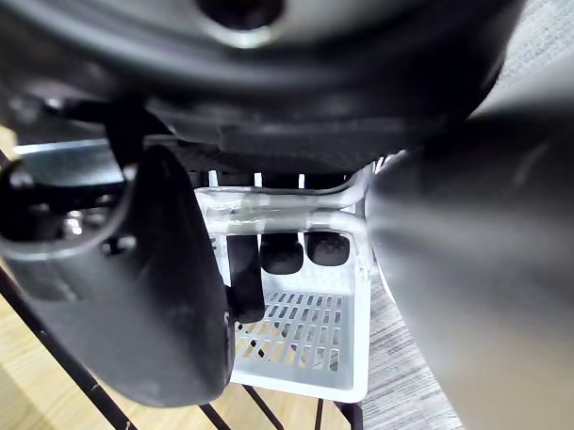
**Work out how far the spot at pixel [420, 278] is from the camera's viewpoint.
[a] 136 millimeters
[b] 256 millimeters
[c] 72 millimeters**
[c] 72 millimeters

**Which is farther from the spot the photo was taken from, the spot at pixel [370, 250] or the spot at pixel [181, 222]?
[a] the spot at pixel [181, 222]
[b] the spot at pixel [370, 250]**
[b] the spot at pixel [370, 250]

**Quick one: depth of the spot at pixel [372, 186]?
[a] 28 millimeters
[b] 52 millimeters
[c] 97 millimeters**
[c] 97 millimeters

**depth of the spot at pixel [494, 145]
[a] 30 millimeters
[b] 58 millimeters**
[b] 58 millimeters

**From the camera, how far is the spot at pixel [214, 16]?
[a] 14 millimeters
[b] 19 millimeters
[c] 28 millimeters
[d] 39 millimeters**
[d] 39 millimeters

**Give the depth of the spot at pixel [140, 262] relative to the camera.
[a] 28 millimeters
[b] 59 millimeters**
[b] 59 millimeters

